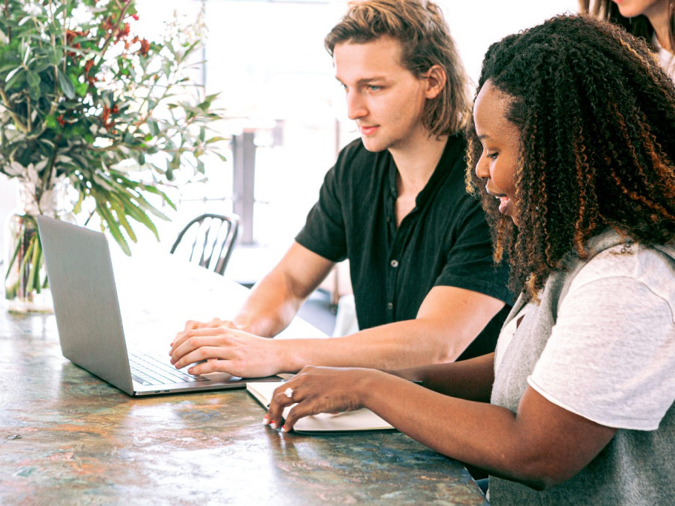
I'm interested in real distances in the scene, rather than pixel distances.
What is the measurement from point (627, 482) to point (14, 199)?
13.4 feet

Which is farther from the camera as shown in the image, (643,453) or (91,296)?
(91,296)

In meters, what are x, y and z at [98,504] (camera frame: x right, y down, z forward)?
(-0.23, 0.24, 0.69)

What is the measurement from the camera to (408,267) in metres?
1.55

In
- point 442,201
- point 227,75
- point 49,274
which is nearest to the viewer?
point 49,274

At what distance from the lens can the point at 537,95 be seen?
832 millimetres

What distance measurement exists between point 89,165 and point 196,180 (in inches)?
9.3

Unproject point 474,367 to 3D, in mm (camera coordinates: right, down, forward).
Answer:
(211, 177, 1123)

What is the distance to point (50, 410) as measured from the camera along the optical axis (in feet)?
3.15

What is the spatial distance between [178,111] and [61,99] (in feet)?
0.83

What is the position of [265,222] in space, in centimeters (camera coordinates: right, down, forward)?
(-58, -25, 590)

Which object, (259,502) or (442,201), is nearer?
(259,502)

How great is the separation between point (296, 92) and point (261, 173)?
0.71 m

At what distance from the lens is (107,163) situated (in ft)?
4.99

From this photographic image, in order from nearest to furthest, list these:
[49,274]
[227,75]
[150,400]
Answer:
[150,400]
[49,274]
[227,75]

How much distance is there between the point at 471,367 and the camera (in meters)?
1.12

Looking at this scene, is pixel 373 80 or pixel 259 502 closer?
pixel 259 502

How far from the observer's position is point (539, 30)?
0.90 metres

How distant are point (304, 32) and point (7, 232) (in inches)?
174

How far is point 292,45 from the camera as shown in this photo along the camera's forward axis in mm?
5631

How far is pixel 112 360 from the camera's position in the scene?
1.04 metres

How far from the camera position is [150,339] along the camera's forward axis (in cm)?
134

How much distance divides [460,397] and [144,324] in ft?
2.23
